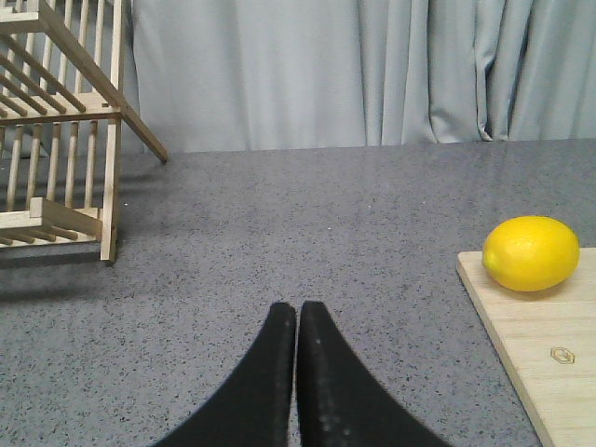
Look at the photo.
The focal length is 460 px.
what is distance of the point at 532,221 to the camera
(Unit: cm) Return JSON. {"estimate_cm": 40.8}
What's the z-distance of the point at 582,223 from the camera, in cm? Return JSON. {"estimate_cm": 54.9}
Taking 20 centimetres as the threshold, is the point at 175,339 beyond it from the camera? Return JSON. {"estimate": true}
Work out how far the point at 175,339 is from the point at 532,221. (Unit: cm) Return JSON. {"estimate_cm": 33.4}
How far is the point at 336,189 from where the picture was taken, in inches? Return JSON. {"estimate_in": 25.4}
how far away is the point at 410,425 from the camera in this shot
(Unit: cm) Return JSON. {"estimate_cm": 6.7}
